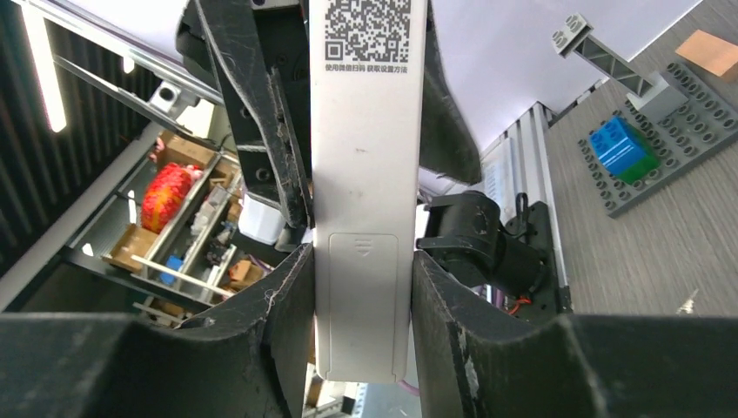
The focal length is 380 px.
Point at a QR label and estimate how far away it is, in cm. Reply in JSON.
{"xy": [367, 23], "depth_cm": 11.6}
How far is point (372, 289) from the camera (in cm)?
13.7
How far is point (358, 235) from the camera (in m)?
0.133
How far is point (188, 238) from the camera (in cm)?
365.1
